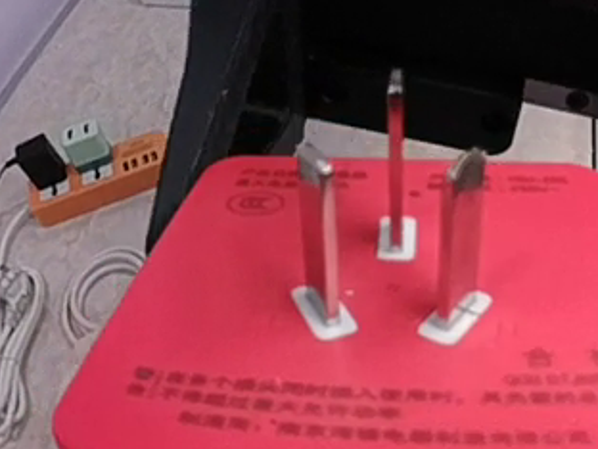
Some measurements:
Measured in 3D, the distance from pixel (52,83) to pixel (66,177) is 0.211m.
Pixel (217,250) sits 0.071m from the camera.
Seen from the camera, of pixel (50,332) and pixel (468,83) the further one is pixel (50,332).
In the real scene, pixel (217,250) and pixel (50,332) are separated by 0.594m, point to point.
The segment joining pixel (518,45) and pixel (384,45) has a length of 0.029m.
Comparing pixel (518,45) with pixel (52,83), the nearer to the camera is pixel (518,45).
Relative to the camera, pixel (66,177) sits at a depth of 0.674m.
